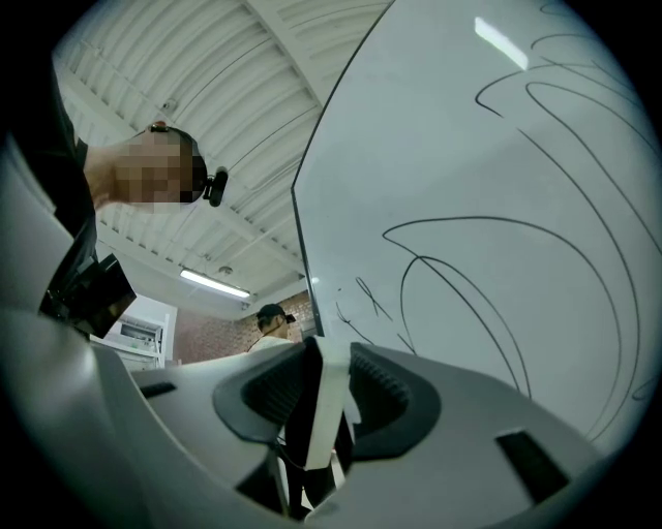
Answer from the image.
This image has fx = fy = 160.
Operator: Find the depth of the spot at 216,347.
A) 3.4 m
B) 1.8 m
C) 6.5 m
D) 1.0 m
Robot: A) 3.4 m
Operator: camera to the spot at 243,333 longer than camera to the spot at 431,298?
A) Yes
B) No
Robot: A) Yes
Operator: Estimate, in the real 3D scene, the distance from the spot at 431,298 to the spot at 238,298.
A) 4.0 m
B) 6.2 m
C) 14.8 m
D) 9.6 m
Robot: A) 4.0 m
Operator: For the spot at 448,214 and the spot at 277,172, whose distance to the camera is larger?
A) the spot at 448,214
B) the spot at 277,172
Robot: B) the spot at 277,172
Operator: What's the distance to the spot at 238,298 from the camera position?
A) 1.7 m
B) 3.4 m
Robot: B) 3.4 m
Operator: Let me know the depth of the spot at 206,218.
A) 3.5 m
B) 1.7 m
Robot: B) 1.7 m
